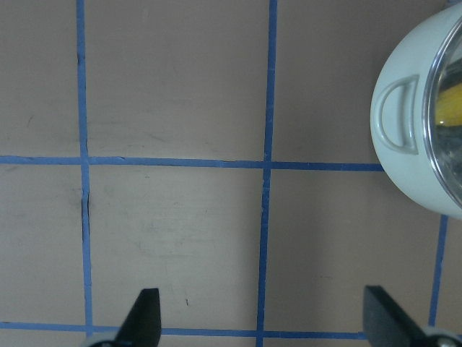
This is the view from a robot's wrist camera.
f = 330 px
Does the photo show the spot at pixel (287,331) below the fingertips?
Yes.

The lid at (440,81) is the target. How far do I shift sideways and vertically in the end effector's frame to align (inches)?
6.7 inches to the right / 4.9 inches up.

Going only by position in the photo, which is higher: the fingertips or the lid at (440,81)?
The lid at (440,81).

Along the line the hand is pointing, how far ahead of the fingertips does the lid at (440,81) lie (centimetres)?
14.5 centimetres.

